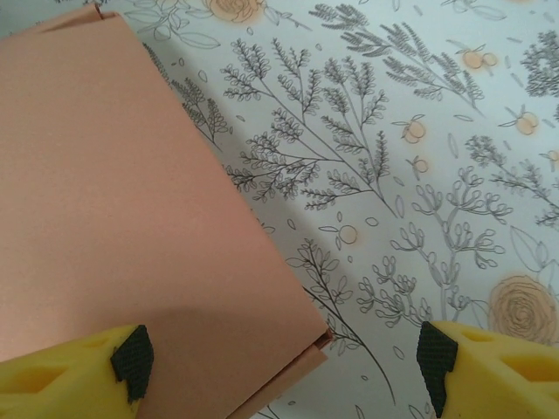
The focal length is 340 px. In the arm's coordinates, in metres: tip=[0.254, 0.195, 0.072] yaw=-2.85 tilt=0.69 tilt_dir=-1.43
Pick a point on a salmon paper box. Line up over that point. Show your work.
Salmon paper box: at (128, 229)
Where the gripper would land: (280, 333)
Error right in the image ≈ -0.047 m
Error up in the image ≈ 0.032 m
Image right, in the arm's axes = (cos(yaw), sin(yaw)) = (cos(-2.85), sin(-2.85)) = (-0.958, -0.287)
Image up, in the arm's axes = (-sin(yaw), cos(yaw)) = (0.287, -0.958)
Move = error right × image right + error up × image up = -0.047 × (-0.958, -0.287) + 0.032 × (0.287, -0.958) = (0.054, -0.017) m
New position = tip + move = (0.254, 0.195) + (0.054, -0.017) = (0.308, 0.178) m
Length of the move = √(0.054² + (-0.017)²) = 0.057 m
Already lined up (within 0.02 m)? 0.057 ≥ 0.02, so no
